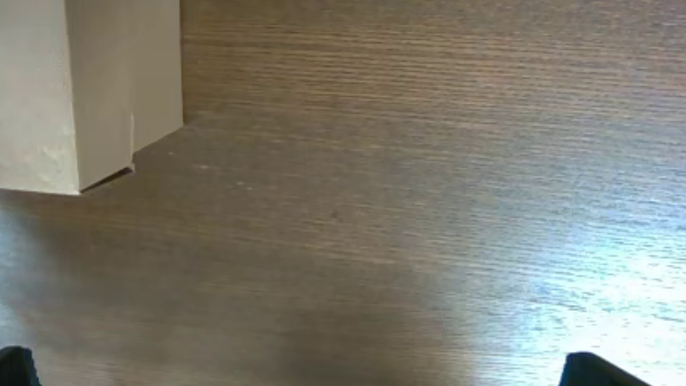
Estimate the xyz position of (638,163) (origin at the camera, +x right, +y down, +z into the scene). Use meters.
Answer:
(0.136, -0.014, 0.262)

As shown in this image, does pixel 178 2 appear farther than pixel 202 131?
No

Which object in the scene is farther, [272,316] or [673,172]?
[272,316]

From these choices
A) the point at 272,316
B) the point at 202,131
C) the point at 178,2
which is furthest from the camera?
the point at 272,316

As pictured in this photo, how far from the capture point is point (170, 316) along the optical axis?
0.314 meters

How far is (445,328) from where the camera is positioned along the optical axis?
299 mm

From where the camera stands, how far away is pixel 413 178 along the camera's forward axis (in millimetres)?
274

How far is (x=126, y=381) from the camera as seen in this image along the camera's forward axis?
33.2cm

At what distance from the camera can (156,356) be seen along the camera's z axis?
32.4 cm

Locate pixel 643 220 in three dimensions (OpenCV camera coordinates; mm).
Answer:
(142, 13, 270)

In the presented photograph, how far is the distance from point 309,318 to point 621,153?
0.582ft

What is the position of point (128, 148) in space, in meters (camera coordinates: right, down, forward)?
(-0.086, -0.018, 0.212)

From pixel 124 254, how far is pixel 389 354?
0.160 meters

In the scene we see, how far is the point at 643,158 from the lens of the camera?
0.857 ft

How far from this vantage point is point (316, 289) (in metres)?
0.299

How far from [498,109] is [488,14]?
44 mm

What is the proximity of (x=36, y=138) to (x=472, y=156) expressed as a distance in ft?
0.622

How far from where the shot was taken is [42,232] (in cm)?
30.5

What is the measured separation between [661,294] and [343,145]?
17.4cm

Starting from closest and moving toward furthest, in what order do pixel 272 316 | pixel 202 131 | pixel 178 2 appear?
pixel 178 2 < pixel 202 131 < pixel 272 316

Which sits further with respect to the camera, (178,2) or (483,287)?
(483,287)

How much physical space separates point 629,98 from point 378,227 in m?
0.130

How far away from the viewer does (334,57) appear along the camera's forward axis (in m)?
0.259
